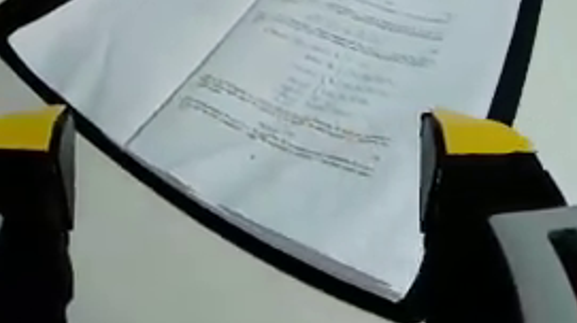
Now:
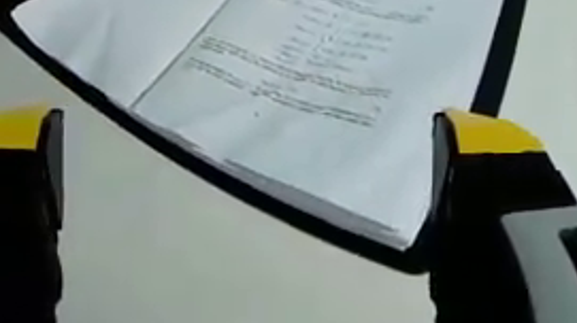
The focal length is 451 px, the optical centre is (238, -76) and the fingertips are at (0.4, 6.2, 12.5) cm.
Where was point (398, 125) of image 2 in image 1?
[397, 176]
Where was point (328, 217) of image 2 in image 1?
[324, 268]
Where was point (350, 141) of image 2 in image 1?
[347, 190]
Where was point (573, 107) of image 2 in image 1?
out of view
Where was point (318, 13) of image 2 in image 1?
[319, 53]
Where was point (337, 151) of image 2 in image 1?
[334, 200]
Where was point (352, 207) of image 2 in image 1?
[348, 261]
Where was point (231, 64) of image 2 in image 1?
[228, 104]
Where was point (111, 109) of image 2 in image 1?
[107, 145]
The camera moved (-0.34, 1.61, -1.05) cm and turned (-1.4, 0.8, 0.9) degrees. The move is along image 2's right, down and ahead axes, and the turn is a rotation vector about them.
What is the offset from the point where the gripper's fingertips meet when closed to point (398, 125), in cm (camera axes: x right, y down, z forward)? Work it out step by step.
Same point in image 1: (397, 176)
Lens distortion: too large to triangulate
Estimated depth ≈ 20.2 cm
Right of the camera ≈ 8.1 cm
Down from the camera ≈ 10.2 cm
Offset = (right, down, depth) − fingertips = (8.1, 10.2, 20.2) − (0.4, 6.2, 12.5) = (7.7, 4.0, 7.7) cm
Would closing now pinch that exact spot? no
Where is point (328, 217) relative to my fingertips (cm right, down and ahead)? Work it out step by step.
Same point in image 1: (324, 268)
Lens distortion: too large to triangulate
Estimated depth ≈ 17.7 cm
Right of the camera ≈ 4.3 cm
Down from the camera ≈ 13.9 cm
Offset = (right, down, depth) − fingertips = (4.3, 13.9, 17.7) − (0.4, 6.2, 12.5) = (3.9, 7.7, 5.2) cm
Would closing now pinch that exact spot? no
